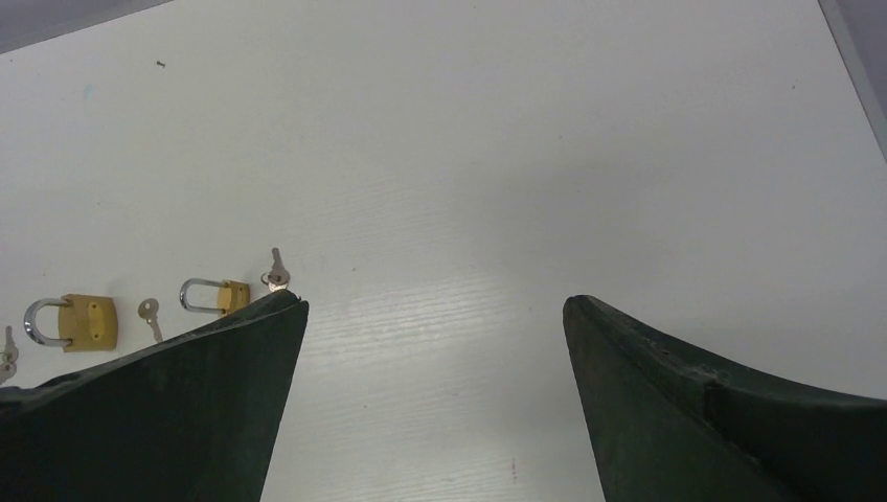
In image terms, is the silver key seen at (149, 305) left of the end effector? yes
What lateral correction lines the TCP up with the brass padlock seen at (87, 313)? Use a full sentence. Centering the tool tip on the brass padlock seen at (87, 313) calls for a sideways translation of 12 inches left.
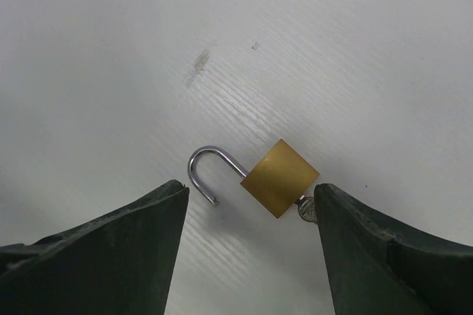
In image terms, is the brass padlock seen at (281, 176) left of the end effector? no
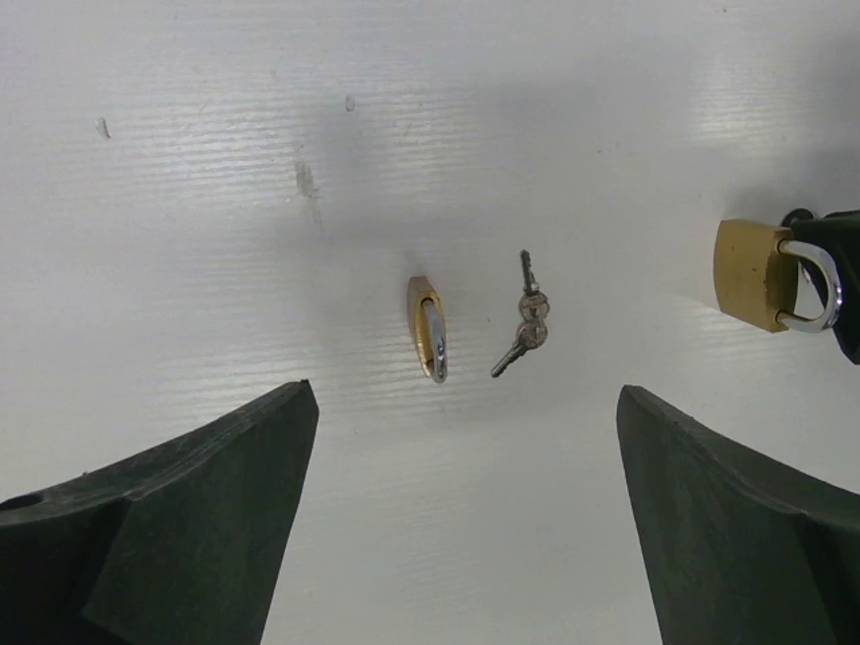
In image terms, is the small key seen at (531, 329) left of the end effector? no
